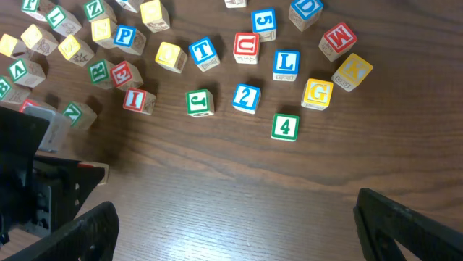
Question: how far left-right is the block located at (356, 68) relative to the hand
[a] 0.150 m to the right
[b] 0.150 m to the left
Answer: [a] 0.150 m to the right

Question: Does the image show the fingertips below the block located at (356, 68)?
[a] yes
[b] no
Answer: [a] yes

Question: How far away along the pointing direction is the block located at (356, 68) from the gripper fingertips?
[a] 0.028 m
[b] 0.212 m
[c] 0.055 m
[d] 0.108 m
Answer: [b] 0.212 m

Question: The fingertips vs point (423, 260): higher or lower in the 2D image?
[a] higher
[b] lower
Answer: [a] higher

